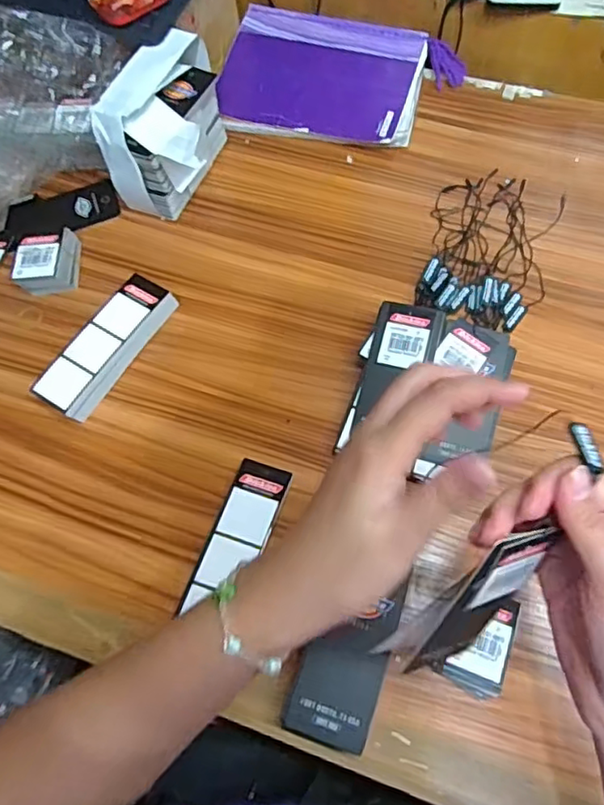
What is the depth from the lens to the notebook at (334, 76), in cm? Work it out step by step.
Opposite edges: (222, 67), (417, 99)
Physical span parallel to the image plane ~ 20.5 cm
Span in the image = sqrt((417 - 222)**2 + (99 - 67)**2) = 198 px
Focal length ~ 590 px
Distance from the camera = focal length * physical span / span in the image = 590 * 20.5 / 198 = 61.1 cm
